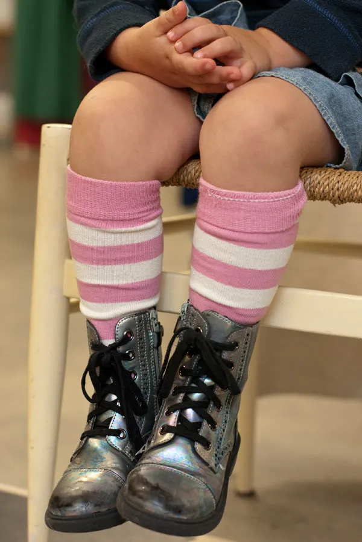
What's the camera depth reading for the boot toe cap at (168,493)? Measure in metres. Answer: 0.746
What's the camera depth reading for the pink and white striped sock at (114,247)? Measure in metres. Answer: 0.816
What's the camera depth reading for the silver boot at (193,428)? Measure in metres. Answer: 0.785
What's the camera depth reading for the sock cuff at (250,208)? Measure in metres. Answer: 0.773
